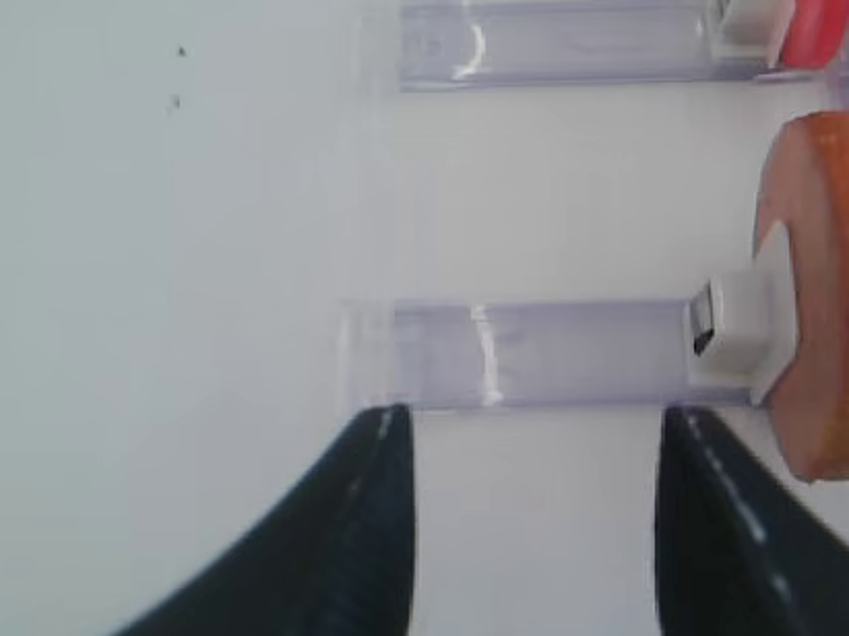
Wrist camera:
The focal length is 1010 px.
Q: distance gripper fingertips→the holder rail located at (527, 352) in cm? Round it. Answer in JSON.
A: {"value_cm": 19}
